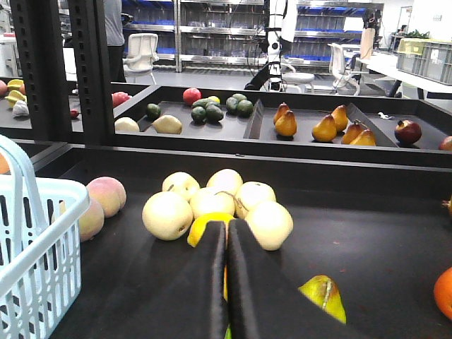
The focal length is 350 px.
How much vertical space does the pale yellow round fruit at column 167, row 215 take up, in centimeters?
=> I'd say 7.5cm.
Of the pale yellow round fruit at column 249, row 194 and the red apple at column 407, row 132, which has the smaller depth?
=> The pale yellow round fruit is closer.
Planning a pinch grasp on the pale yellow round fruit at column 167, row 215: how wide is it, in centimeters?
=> Around 8.3cm, I'd say.
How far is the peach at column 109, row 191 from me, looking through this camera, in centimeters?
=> I'd estimate 64.9cm.
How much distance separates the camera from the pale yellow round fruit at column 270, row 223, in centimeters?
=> About 56.0cm from the camera.
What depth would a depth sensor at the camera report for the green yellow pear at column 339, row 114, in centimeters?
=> Depth: 121.1cm.
